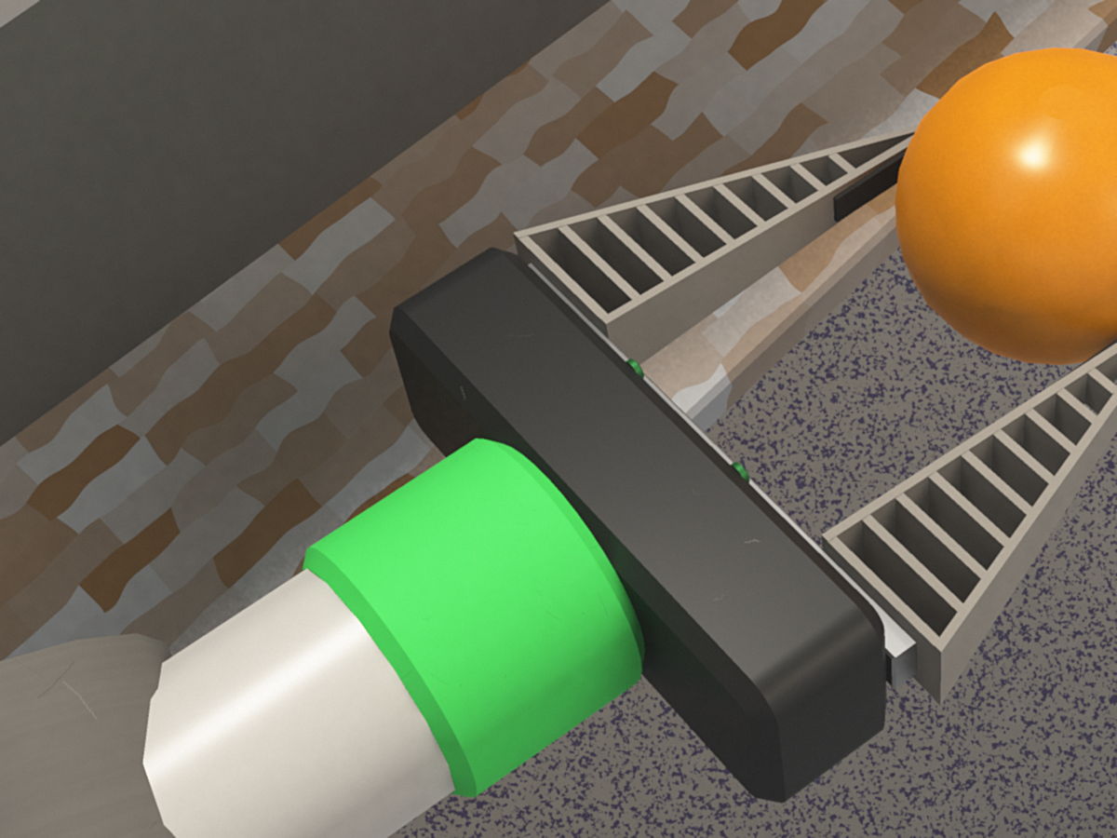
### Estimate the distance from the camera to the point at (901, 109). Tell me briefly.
24.0 inches.

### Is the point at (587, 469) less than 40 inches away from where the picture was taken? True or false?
True

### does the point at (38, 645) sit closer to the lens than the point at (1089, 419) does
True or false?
False

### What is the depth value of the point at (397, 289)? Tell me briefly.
It's about 23.4 inches away.

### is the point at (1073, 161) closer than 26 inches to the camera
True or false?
True

